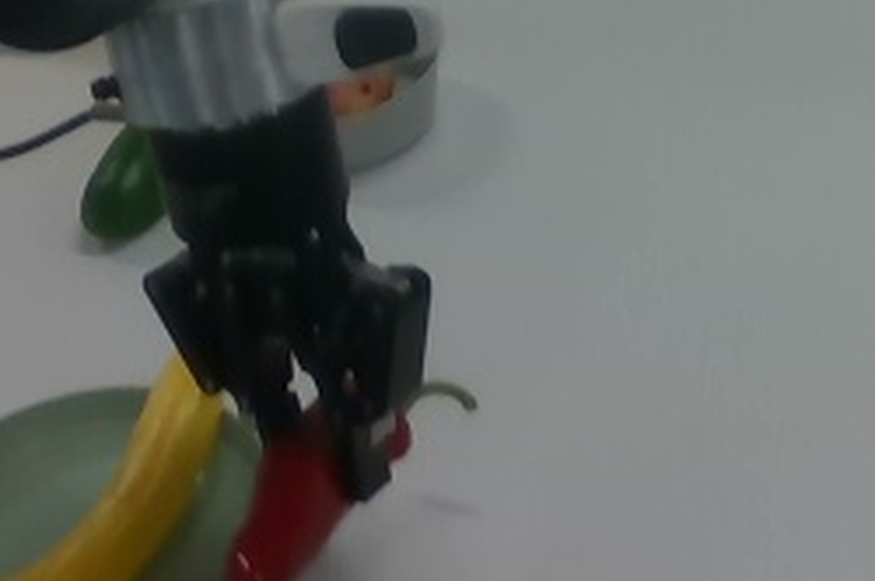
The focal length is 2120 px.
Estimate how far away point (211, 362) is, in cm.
89.8
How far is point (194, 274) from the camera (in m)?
0.893
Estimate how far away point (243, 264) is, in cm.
86.3
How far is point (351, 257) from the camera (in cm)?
84.7
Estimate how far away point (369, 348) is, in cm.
83.8
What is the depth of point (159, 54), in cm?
79.9
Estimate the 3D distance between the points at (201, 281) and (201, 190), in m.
0.075
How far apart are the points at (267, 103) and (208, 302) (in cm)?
12.8
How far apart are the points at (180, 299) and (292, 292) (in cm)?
6.9
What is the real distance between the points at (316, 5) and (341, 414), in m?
0.174
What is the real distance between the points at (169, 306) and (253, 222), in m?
0.096
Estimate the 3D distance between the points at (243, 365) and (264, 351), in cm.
1.2
